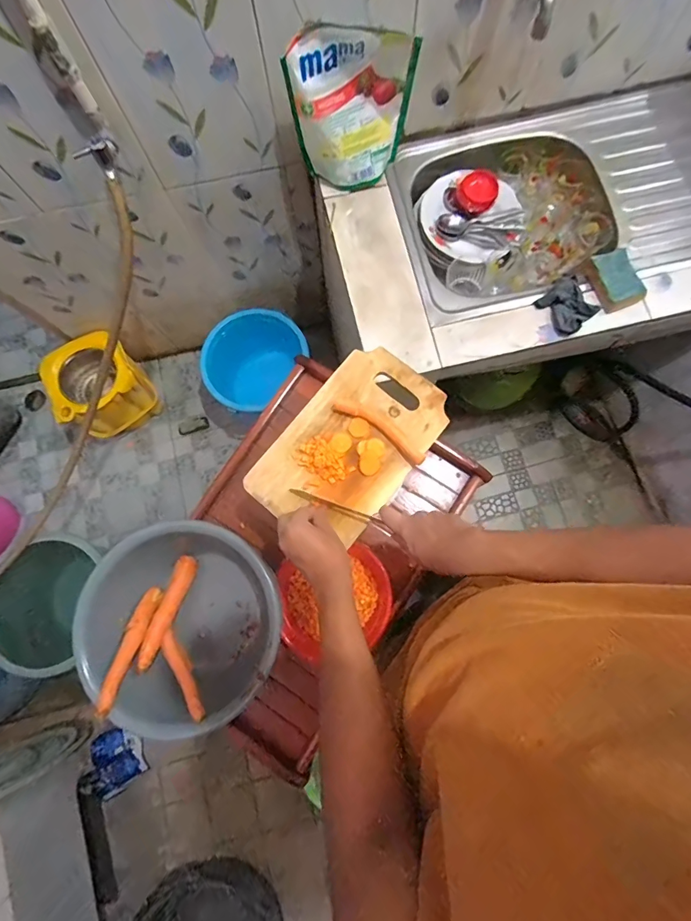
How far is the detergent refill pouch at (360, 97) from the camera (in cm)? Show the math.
Opposite edges: (350, 26), (350, 192)
True size ≈ 27.9 cm
Size in pixels = 192 - 26 = 166 px
Focal length ≈ 420 px
Depth = focal length × true size / size in pixels = 420 × 27.9 / 166 = 70.6 cm
